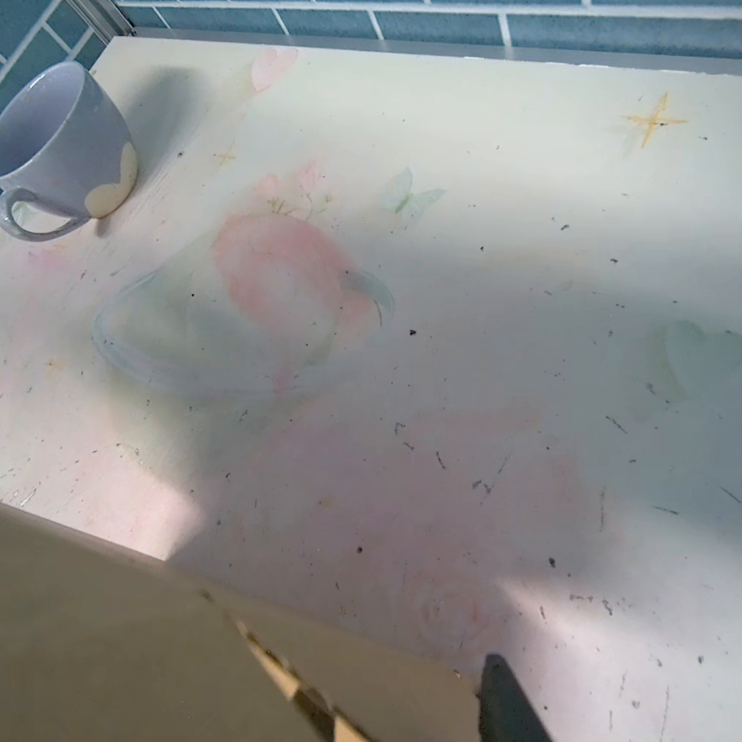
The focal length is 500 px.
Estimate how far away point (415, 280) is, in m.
0.31
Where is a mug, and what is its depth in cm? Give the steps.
Position in the image: (61, 156)
Edges: (23, 87), (84, 222)
Apparent span = √((84 − 23)² + (222 − 87)²) = 148 px
Real span ≈ 12.6 cm
Depth = focal length × real span / apparent span = 500 × 12.6 / 148 = 42.6 cm
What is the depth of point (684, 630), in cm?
19.5
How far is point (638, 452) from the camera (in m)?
0.22
